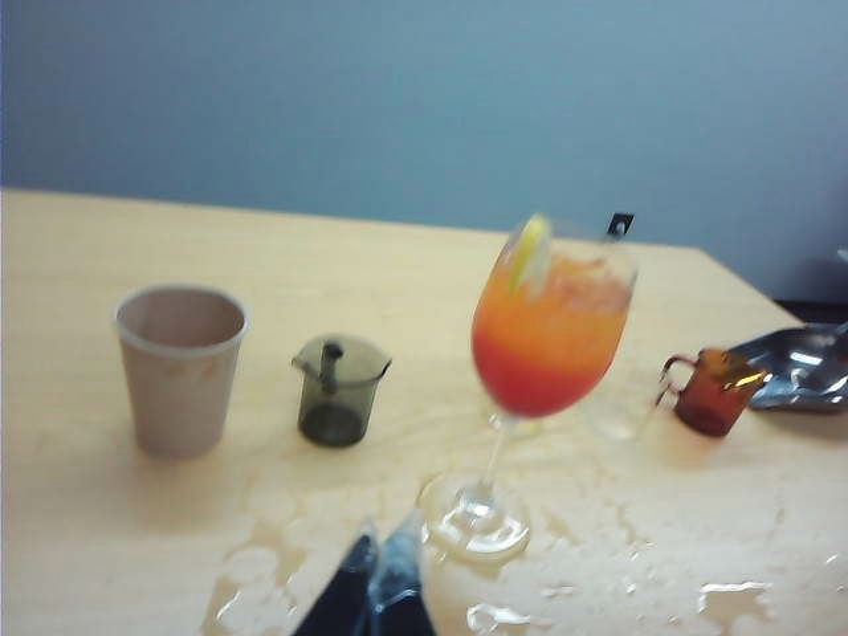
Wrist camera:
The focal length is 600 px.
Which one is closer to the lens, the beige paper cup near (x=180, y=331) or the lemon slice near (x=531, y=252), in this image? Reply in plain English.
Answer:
Depth-wise, of the beige paper cup near (x=180, y=331) and the lemon slice near (x=531, y=252), the nearer is the lemon slice.
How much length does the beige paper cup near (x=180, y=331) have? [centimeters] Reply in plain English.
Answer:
Physically, the beige paper cup near (x=180, y=331) is about 10.7 centimeters in length.
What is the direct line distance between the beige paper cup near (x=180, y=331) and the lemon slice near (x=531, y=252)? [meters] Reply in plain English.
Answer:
The 3D distance between the beige paper cup near (x=180, y=331) and the lemon slice near (x=531, y=252) comes to 0.242 meters.
